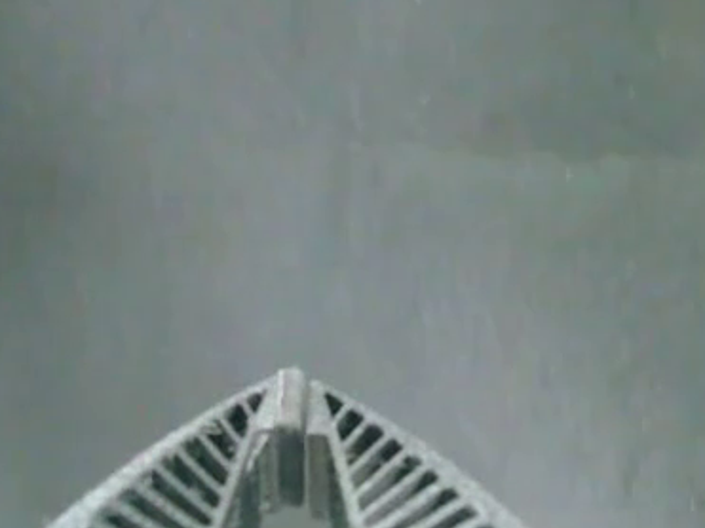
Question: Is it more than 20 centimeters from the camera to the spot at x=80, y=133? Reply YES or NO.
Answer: YES

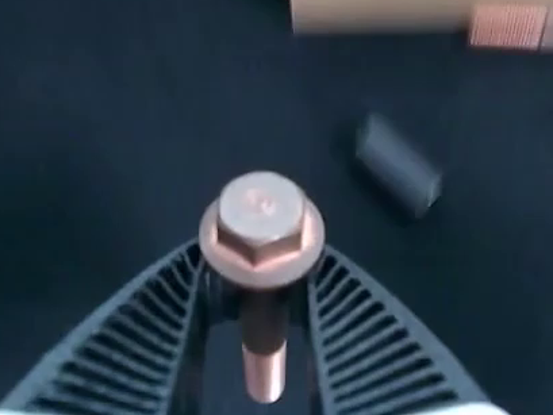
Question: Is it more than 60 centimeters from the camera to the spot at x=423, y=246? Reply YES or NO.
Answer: NO

